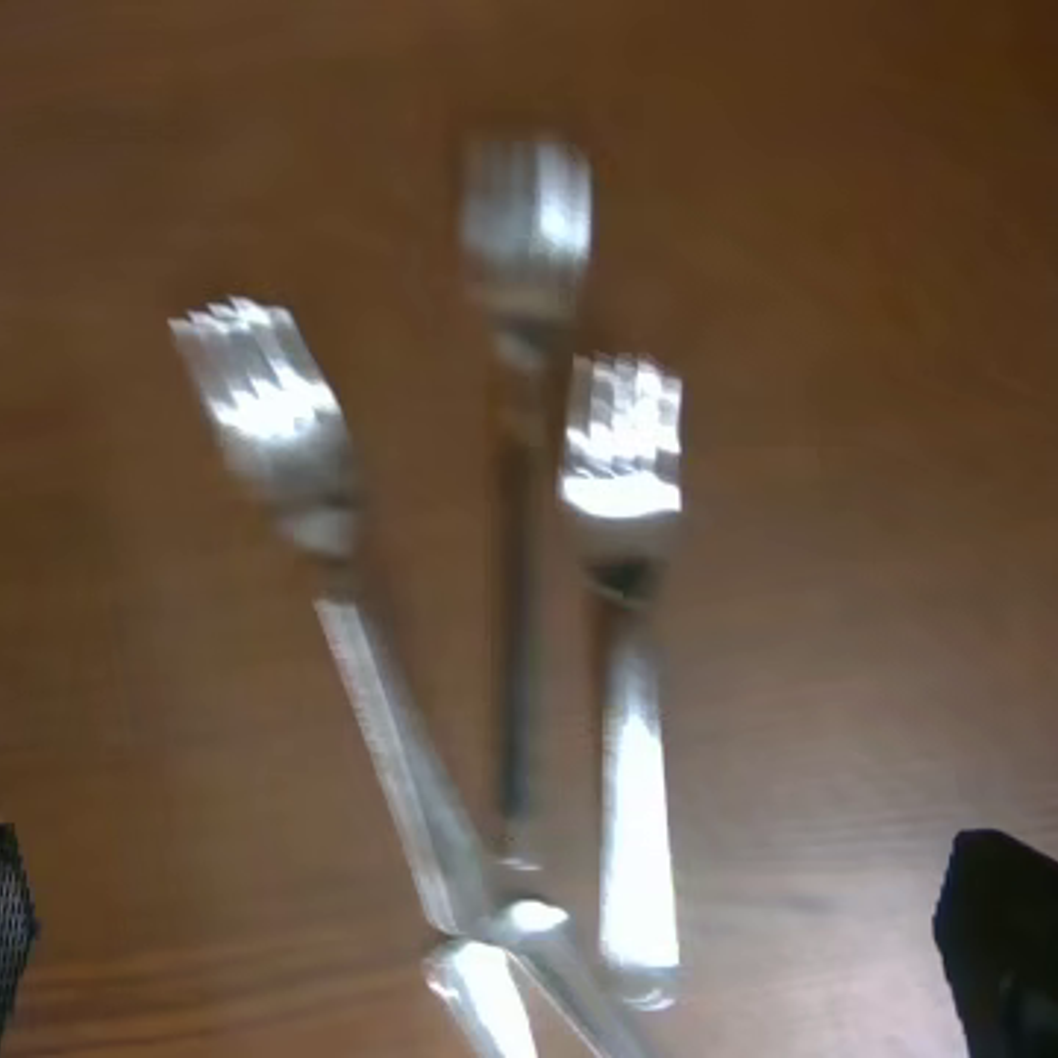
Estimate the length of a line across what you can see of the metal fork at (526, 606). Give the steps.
Physical size: about 20.9 cm
Endpoints: (526, 142), (526, 865)
Size in pixels = 865 - 142 = 723 px
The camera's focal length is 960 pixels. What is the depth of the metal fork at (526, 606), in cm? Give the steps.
Distance from the camera = focal length * physical size / size in pixels = 960 * 20.9 / 723 = 27.8 cm
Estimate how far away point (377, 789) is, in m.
0.279
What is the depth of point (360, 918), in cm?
28.2
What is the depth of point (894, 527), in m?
0.280
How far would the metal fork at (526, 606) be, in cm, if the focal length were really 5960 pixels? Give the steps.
Distance from the camera = focal length * physical size / size in pixels = 5960 * 20.9 / 723 = 172.3 cm
